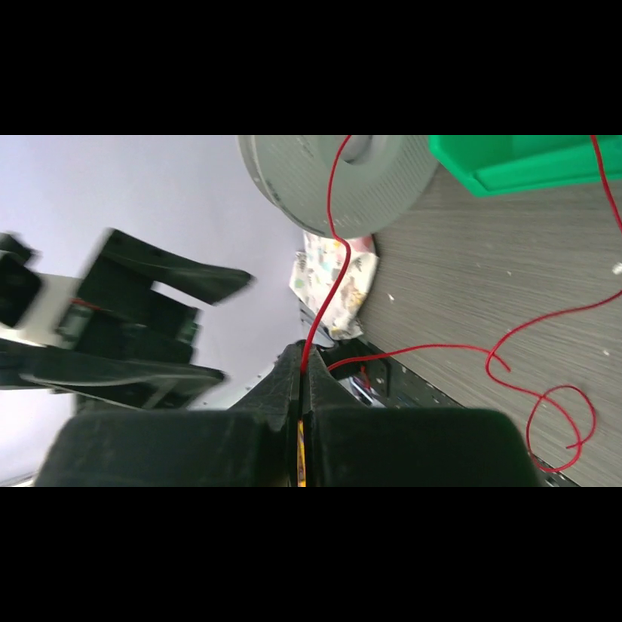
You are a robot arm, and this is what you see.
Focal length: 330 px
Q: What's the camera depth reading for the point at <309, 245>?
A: 0.733 meters.
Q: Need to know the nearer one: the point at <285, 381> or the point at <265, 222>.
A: The point at <285, 381>.
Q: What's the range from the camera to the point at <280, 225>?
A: 0.804 meters.
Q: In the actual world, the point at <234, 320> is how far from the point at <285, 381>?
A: 0.757 meters.
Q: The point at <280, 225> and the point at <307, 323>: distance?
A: 0.260 meters.
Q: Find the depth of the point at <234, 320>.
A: 0.833 meters.
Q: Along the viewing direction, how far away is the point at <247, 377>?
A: 0.890 meters.
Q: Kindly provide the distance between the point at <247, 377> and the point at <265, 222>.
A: 0.412 meters.
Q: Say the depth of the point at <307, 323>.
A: 0.864 meters.
